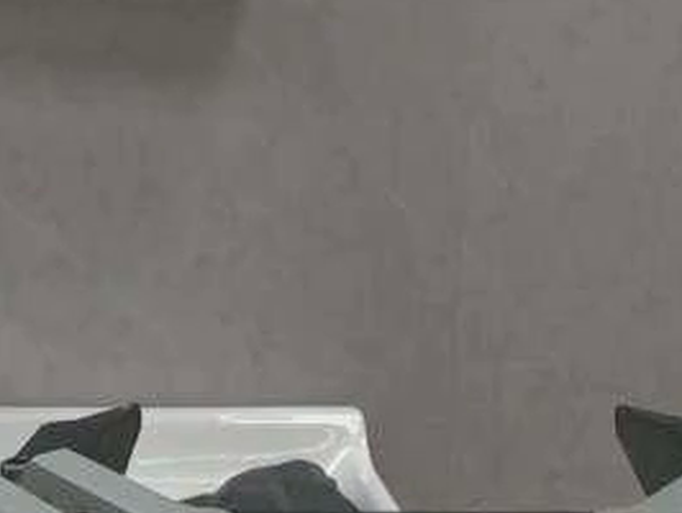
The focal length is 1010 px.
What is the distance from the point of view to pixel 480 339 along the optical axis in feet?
2.607

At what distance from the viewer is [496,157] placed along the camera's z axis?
77.5 cm

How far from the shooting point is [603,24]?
77.8 cm

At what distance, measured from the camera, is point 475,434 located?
2.641 feet

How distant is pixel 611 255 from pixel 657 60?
6.31 inches

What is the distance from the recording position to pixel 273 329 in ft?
2.491

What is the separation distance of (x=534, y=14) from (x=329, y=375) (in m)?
0.321

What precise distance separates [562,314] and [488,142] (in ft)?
0.500

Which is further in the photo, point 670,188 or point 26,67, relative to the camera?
point 670,188

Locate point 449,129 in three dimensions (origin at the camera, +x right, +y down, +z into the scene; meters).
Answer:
(0.083, -0.098, 0.765)

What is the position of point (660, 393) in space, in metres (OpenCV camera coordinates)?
(0.263, 0.113, 0.833)

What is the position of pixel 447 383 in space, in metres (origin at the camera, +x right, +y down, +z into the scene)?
(0.083, 0.100, 0.794)

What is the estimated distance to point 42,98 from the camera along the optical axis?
69.9 cm

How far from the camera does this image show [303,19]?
73.0cm

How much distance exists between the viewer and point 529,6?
2.505 ft

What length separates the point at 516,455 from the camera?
814 millimetres

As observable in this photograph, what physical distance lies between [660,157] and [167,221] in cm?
39.5

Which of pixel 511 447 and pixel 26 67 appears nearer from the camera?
pixel 26 67

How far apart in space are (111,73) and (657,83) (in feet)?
1.401

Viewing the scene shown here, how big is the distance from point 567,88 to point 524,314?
0.596 ft
